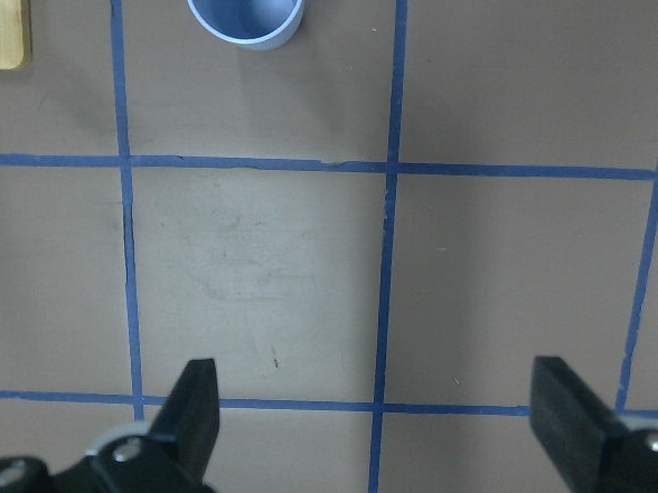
What distance separates the surface at 134,464 from the camera? Reply in plain English.
It's 3.7 inches away.
What is the depth value of the surface at 184,408? Reply in plain English.
I'd estimate 4.6 inches.
The surface at 359,143 — depth? Reply in plain English.
18.1 inches from the camera.
closer one? the surface at 49,62 / the surface at 190,392
Reply in plain English.
Should be the surface at 190,392.
How far is the surface at 451,359 from me, looking through this camera? Reply in plain English.
Close to 20.0 inches.
Estimate how far from the lens the surface at 551,321 is. Reply in plain English.
About 19.6 inches from the camera.
What is the direct line distance between the surface at 134,464 and the surface at 49,62? Reply in plain English.
About 17.9 inches.
Estimate, in the real 3D scene, the distance from the surface at 359,143 to the surface at 451,359. Reply in plain English.
I get 8.9 inches.
